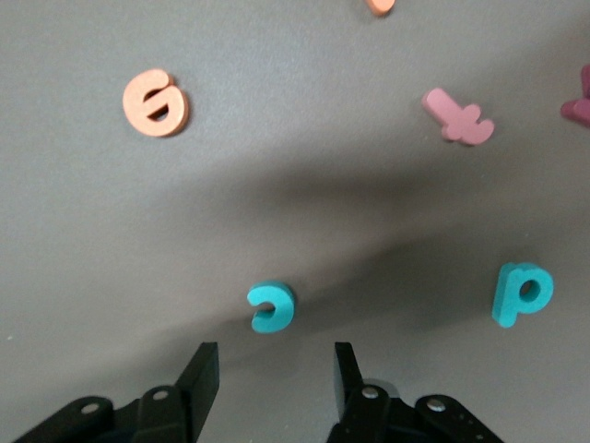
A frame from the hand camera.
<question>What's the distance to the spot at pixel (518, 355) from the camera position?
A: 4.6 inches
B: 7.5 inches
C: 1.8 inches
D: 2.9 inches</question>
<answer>B</answer>
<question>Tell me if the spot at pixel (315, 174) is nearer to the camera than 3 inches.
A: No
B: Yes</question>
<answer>A</answer>
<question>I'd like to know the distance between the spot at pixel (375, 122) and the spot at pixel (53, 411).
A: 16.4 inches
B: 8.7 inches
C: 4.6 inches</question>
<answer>B</answer>
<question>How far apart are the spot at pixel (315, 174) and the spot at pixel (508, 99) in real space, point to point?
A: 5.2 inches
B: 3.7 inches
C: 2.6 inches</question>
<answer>B</answer>
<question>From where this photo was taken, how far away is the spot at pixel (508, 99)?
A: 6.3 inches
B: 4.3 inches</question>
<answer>A</answer>
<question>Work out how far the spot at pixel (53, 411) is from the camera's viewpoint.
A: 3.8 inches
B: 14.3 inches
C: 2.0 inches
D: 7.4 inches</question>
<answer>D</answer>
